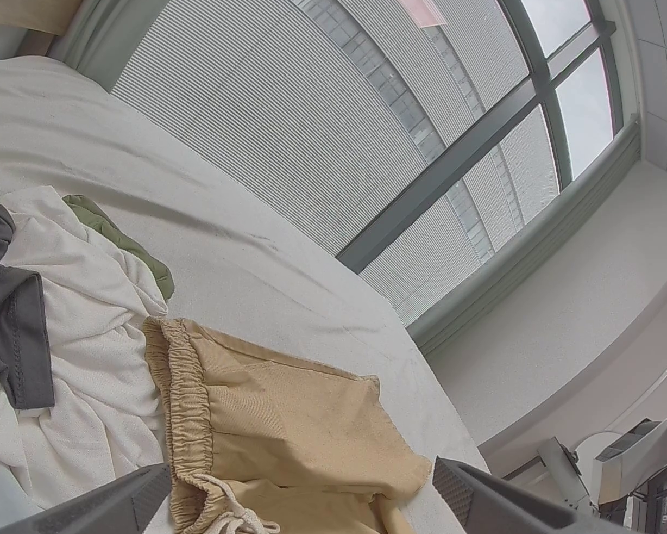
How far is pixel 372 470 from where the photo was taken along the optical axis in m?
0.28

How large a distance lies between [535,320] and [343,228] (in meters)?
1.50

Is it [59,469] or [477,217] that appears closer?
[59,469]

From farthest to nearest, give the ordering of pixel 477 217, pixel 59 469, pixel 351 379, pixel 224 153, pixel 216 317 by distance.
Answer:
pixel 477 217 → pixel 224 153 → pixel 351 379 → pixel 216 317 → pixel 59 469

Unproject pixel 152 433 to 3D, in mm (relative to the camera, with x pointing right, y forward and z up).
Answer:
(-121, 143, -108)

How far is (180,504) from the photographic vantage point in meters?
0.12

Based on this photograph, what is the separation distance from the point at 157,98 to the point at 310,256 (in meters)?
0.82

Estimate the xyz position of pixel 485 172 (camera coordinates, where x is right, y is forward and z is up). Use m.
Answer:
(0.838, 1.489, 0.541)

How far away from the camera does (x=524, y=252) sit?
1.79 metres

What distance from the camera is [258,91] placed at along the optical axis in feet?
3.32

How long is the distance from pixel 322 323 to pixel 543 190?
1936mm

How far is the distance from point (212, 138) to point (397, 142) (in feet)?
2.75

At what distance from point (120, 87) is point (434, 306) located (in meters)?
2.00

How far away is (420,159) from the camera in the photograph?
144.3 centimetres

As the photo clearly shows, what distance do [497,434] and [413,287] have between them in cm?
115.7

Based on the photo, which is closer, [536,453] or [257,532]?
[257,532]

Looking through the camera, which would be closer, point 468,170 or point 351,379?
point 351,379

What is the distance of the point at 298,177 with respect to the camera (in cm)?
126.1

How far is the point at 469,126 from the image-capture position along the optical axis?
143.0cm

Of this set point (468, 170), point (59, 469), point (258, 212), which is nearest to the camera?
point (59, 469)

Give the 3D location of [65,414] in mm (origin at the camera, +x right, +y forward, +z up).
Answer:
(-149, 99, -76)

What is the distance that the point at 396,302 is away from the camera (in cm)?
178.4

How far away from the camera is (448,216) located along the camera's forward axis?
1.56 m
